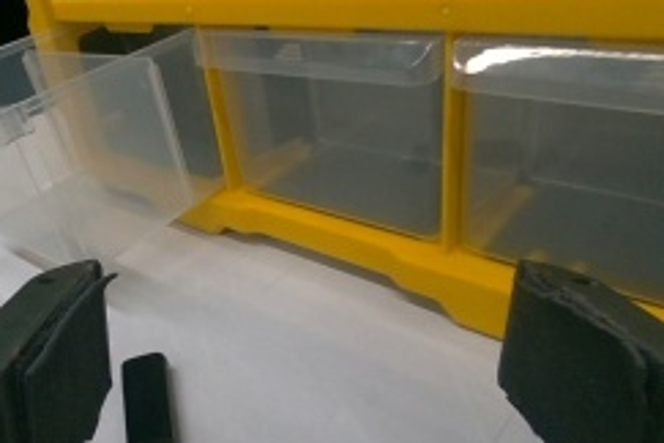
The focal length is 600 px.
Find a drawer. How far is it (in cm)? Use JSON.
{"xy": [50, 149], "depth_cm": 23.3}
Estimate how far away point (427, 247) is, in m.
0.237
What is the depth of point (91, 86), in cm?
23.7
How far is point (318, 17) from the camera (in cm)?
21.3
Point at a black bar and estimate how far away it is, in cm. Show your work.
Pixel: (148, 422)
Opposite edges: (127, 428), (174, 423)
Span in the image = √((174 − 127)² + (428 − 423)²) = 47 px
Real span ≈ 1.7 cm
Depth = focal length × real span / span in the image = 600 × 1.7 / 47 = 21.7 cm
